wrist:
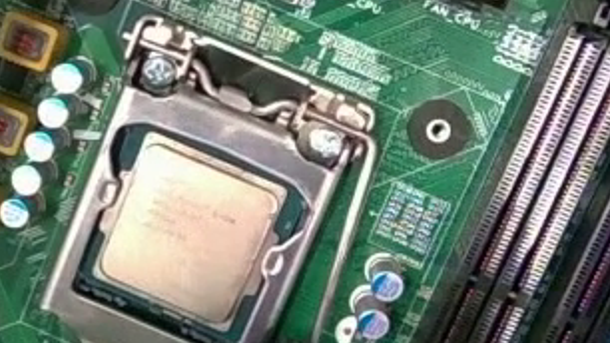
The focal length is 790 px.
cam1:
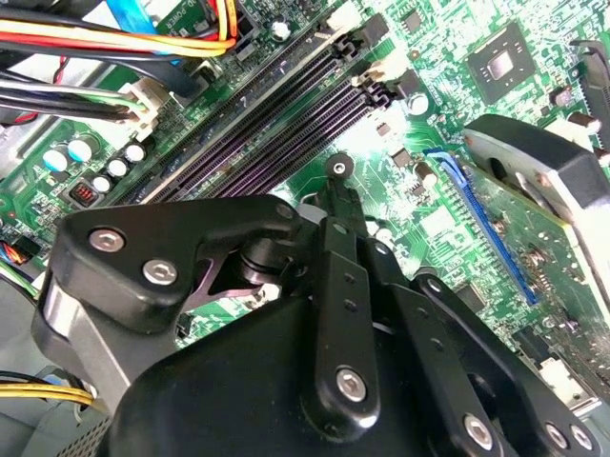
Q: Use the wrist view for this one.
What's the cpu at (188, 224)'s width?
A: roughly 3.0cm
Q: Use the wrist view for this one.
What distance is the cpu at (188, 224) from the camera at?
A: roughly 15.7cm
